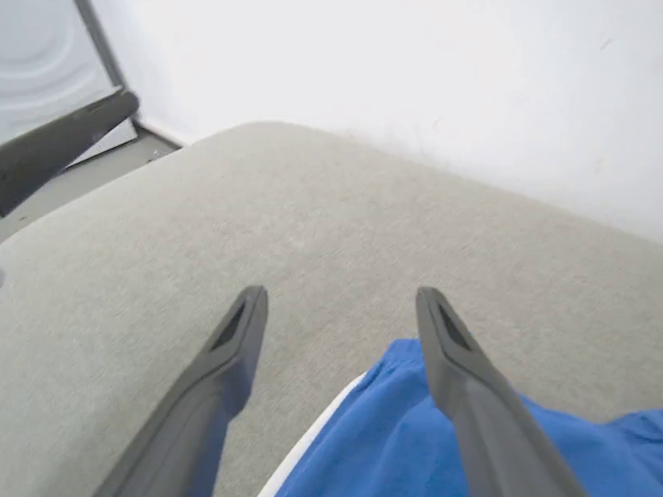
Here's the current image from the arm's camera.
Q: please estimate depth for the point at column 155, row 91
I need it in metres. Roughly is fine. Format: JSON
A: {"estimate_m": 1.48}
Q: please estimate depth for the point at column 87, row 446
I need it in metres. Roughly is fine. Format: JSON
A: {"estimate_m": 0.24}
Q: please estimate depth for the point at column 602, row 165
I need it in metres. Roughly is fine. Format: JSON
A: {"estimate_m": 0.45}
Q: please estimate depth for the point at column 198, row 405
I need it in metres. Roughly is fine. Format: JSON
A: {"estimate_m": 0.07}
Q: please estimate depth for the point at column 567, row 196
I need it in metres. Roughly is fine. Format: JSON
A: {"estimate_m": 0.50}
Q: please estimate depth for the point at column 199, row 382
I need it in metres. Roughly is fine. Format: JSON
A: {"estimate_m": 0.08}
